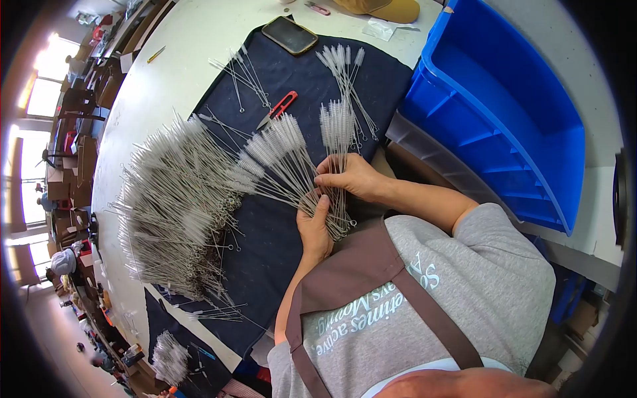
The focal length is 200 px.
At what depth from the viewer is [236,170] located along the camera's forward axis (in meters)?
0.341

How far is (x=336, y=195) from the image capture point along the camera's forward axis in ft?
1.177

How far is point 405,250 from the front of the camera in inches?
8.92

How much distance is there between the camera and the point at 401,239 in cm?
24.2

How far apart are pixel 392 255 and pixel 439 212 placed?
14.4 cm

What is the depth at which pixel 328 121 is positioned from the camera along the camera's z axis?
298mm

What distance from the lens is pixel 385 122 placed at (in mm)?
398

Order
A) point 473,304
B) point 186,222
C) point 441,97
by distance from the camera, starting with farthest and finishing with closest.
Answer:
point 186,222 → point 441,97 → point 473,304

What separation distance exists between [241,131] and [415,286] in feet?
1.496

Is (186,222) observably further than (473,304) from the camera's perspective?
Yes

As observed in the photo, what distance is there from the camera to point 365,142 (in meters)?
0.405

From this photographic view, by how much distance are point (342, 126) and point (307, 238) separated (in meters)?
0.234

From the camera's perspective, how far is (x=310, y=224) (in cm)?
35.1

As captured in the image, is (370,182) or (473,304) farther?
(370,182)

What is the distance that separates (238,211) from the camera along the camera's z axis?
45.1cm

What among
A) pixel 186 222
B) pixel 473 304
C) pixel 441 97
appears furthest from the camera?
pixel 186 222

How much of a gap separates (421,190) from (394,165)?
0.721m

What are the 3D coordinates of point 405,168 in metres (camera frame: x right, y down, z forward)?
(0.435, -0.151, 0.960)

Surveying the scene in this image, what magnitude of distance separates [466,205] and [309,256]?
0.292 meters

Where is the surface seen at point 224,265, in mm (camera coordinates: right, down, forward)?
(-244, 171, 465)

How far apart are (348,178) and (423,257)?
166mm

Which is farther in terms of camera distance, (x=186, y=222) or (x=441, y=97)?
(x=186, y=222)

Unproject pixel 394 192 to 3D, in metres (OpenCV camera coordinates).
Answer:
(0.117, -0.009, 0.302)
